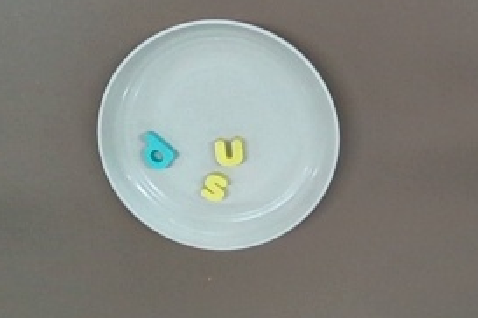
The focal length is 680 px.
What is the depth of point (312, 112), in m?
0.565
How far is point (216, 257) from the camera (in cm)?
61.1
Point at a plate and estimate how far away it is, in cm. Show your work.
Pixel: (216, 117)
Endpoints: (98, 134), (338, 134)
Apparent size = 338 − 98 = 240 px
Actual size ≈ 19.7 cm
Distance = focal length × actual size ÷ apparent size = 680 × 19.7 ÷ 240 = 55.8 cm
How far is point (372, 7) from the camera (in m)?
0.558
